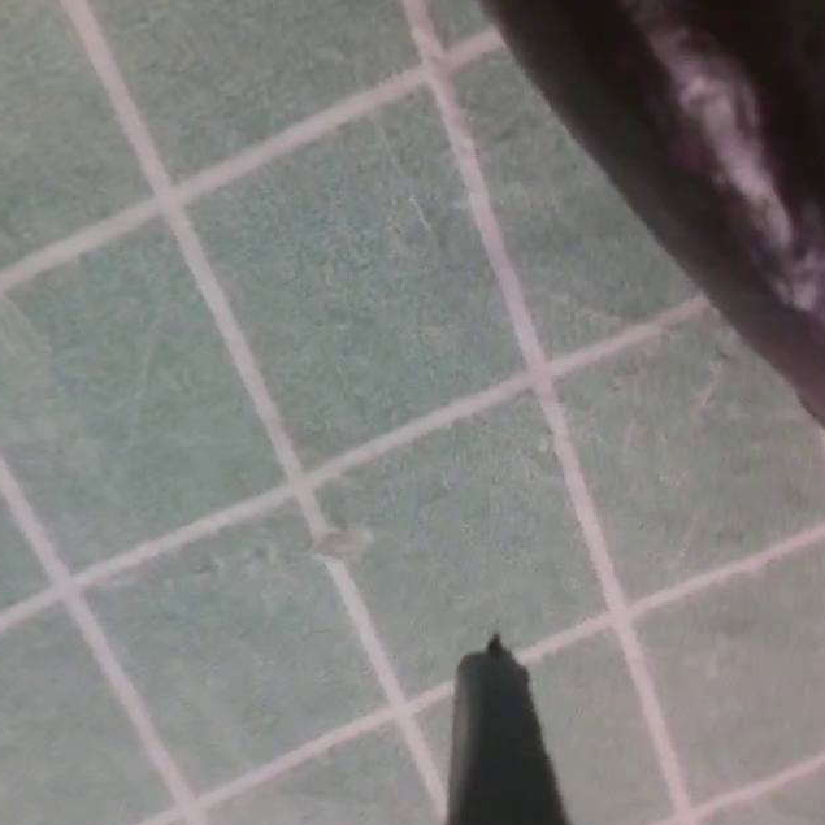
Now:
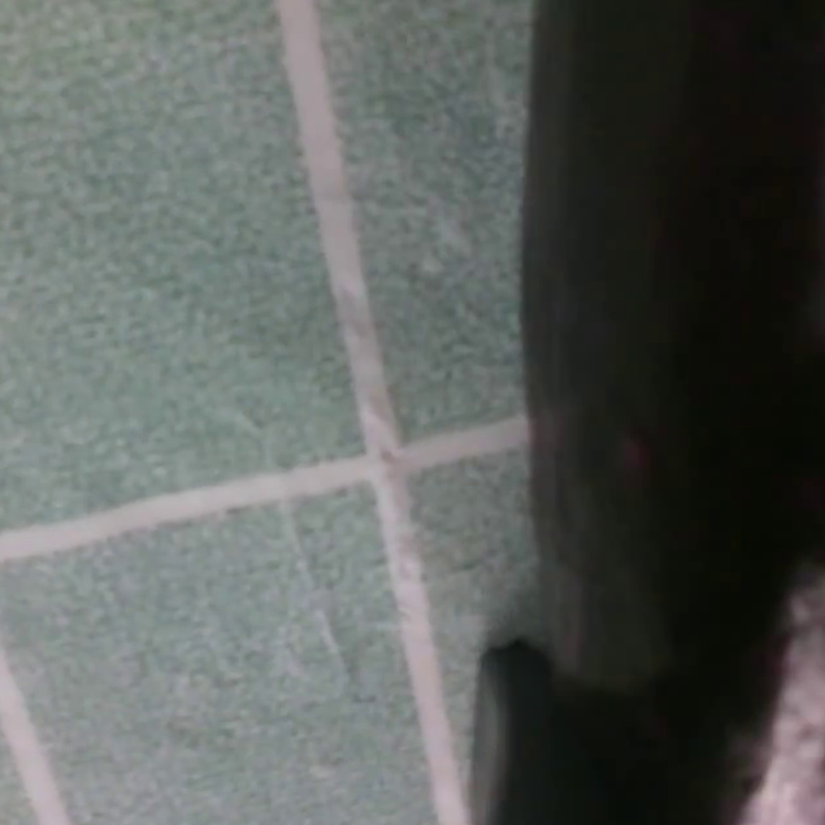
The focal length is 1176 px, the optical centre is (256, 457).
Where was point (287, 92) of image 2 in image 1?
out of view
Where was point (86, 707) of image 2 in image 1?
[270, 300]
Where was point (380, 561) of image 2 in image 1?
[445, 146]
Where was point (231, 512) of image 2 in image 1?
[341, 127]
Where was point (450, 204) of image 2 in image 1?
out of view
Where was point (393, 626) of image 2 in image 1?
[464, 203]
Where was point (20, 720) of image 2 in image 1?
[228, 316]
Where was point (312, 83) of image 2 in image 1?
out of view
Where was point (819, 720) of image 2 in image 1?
[726, 107]
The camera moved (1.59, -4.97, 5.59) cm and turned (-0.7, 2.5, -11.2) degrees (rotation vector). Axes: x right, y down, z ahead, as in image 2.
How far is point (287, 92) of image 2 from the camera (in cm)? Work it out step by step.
In image 1: out of view, so can't triangulate
Estimated depth ≈ 9.4 cm
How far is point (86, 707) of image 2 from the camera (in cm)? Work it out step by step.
In image 1: (270, 300)
Lens distortion: small
With the camera's turn undone = (270, 300) rotated by (0.7, -2.5, 11.2) degrees = (251, 286)
Shift in y = 286 − 707 = -421 px
Pixels from centre = 286 − 457 = -171 px
Depth = (focal length × move down − pixels from centre × move ahead) ÷ shift = (1176 × (-4.97) − (-171) × 5.59) ÷ (-421) = (-5844.72 − (-955.89)) ÷ (-421) = -4888.83 ÷ (-421) = 11.6 cm
